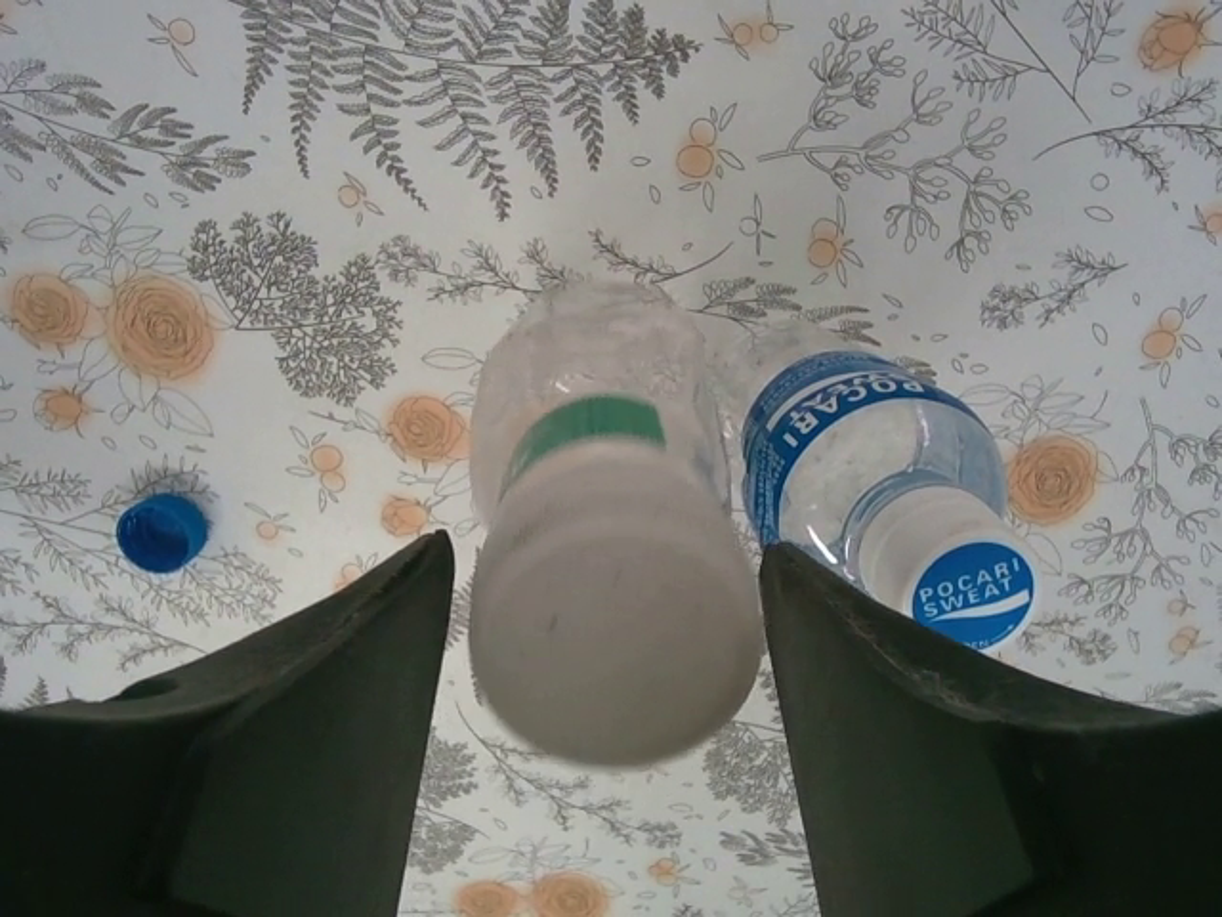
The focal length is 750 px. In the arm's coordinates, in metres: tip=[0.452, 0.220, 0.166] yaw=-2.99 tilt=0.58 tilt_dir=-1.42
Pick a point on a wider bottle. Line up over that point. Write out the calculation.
Wider bottle: at (617, 635)
Spot straight below the gripper: (605, 552)
Error right in the image ~ 0.002 m
Error up in the image ~ 0.001 m
Image right, in the arm's axes = (cos(yaw), sin(yaw)) = (cos(-2.99), sin(-2.99)) = (-0.989, -0.151)
Image up, in the arm's axes = (-sin(yaw), cos(yaw)) = (0.151, -0.989)
Move = error right * image right + error up * image up = 0.002 * (-0.989, -0.151) + 0.001 * (0.151, -0.989) = (-0.002, -0.001) m
New position = tip + move = (0.452, 0.220) + (-0.002, -0.001) = (0.450, 0.219) m
Distance to move = sqrt((-0.002)**2 + (-0.001)**2) = 0.002 m
Already lined up (within 0.02 m)? 0.002 < 0.02, so yes
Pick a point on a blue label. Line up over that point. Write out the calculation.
Blue label: at (974, 593)
Spot straight below the gripper: (605, 552)
Error right in the image ~ 0.072 m
Error up in the image ~ -0.007 m
Image right, in the arm's axes = (cos(yaw), sin(yaw)) = (cos(-2.99), sin(-2.99)) = (-0.989, -0.151)
Image up, in the arm's axes = (-sin(yaw), cos(yaw)) = (0.151, -0.989)
Move = error right * image right + error up * image up = 0.072 * (-0.989, -0.151) + (-0.007) * (0.151, -0.989) = (-0.072, -0.004) m
New position = tip + move = (0.452, 0.220) + (-0.072, -0.004) = (0.380, 0.216) m
Distance to move = sqrt((-0.072)**2 + (-0.004)**2) = 0.072 m
Already lined up (within 0.02 m)? 0.072 >= 0.02, so no
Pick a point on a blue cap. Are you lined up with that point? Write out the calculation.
Blue cap: at (163, 530)
Spot straight below the gripper: (605, 552)
Error right in the image ~ -0.184 m
Error up in the image ~ -0.056 m (measured parallel to the ground, though from here the point appears above the landing spot)
Image right, in the arm's axes = (cos(yaw), sin(yaw)) = (cos(-2.99), sin(-2.99)) = (-0.989, -0.151)
Image up, in the arm's axes = (-sin(yaw), cos(yaw)) = (0.151, -0.989)
Move = error right * image right + error up * image up = -0.184 * (-0.989, -0.151) + (-0.056) * (0.151, -0.989) = (0.174, 0.083) m
New position = tip + move = (0.452, 0.220) + (0.174, 0.083) = (0.626, 0.303) m
Distance to move = sqrt(0.174**2 + 0.083**2) = 0.193 m
Lined up (within 0.02 m)? 0.193 >= 0.02, so no
